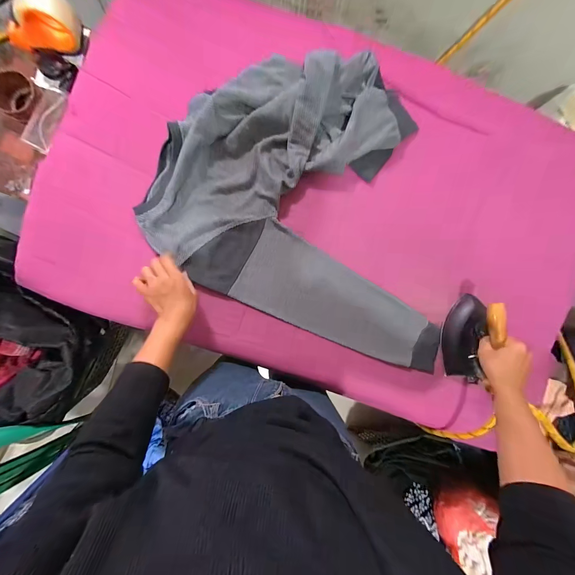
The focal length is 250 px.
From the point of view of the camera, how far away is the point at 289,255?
0.578m

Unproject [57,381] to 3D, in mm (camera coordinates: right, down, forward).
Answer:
(-500, 203, 549)

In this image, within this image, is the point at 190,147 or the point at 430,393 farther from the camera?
the point at 430,393

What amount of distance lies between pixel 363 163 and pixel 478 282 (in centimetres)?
47.1

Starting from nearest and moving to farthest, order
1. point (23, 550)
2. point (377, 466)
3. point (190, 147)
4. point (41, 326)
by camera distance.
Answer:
point (23, 550) < point (190, 147) < point (41, 326) < point (377, 466)

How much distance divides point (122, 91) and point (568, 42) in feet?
3.948

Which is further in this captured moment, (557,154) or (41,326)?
(557,154)

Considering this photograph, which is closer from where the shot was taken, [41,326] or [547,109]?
[41,326]

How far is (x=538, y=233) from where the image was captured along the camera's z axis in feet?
2.054

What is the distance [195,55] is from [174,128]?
0.947ft

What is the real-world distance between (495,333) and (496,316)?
0.036 m

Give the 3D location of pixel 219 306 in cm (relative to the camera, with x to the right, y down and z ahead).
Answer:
(-15.2, 4.2, 56.5)

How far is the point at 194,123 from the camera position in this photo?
506 millimetres

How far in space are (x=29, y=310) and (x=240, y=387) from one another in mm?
516

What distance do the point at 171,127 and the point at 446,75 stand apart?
656mm

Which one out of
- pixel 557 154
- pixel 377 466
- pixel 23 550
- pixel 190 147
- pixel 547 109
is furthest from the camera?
pixel 377 466

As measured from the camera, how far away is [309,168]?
53.5 cm

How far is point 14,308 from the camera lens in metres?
0.539

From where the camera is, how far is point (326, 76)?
48.5 cm

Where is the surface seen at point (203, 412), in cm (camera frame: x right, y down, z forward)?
(-12.9, 19.3, 38.9)

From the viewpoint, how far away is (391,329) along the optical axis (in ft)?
2.006

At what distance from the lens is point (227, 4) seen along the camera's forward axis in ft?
1.998

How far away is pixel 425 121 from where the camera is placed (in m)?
0.637
